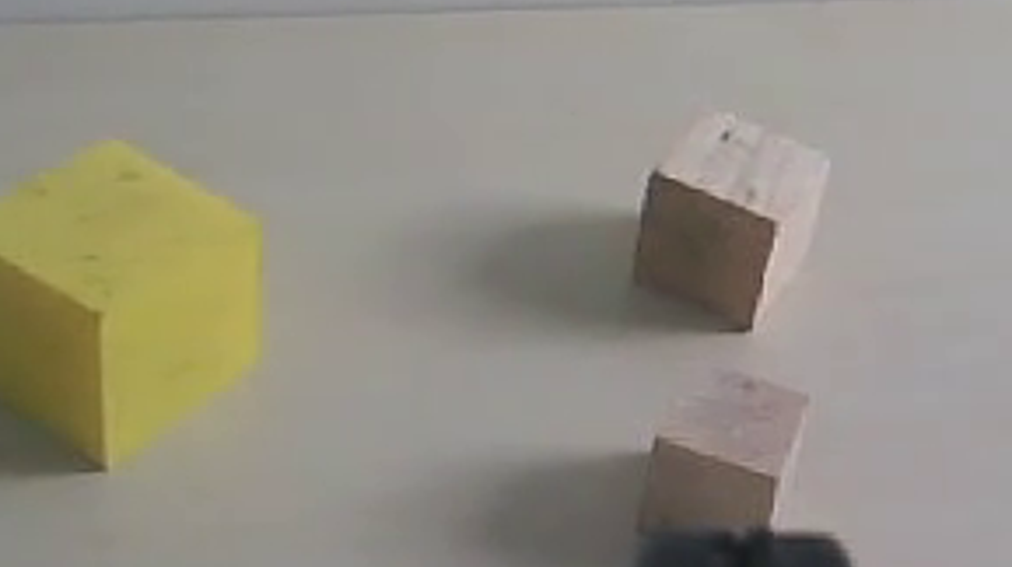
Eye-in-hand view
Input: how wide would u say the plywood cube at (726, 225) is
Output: Maybe 6.1 centimetres.
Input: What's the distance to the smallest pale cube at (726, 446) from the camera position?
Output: About 49.4 centimetres from the camera.
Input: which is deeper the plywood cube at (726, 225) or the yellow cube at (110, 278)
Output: I think the plywood cube.
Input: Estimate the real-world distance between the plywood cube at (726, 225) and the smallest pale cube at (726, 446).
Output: Roughly 10.7 centimetres.
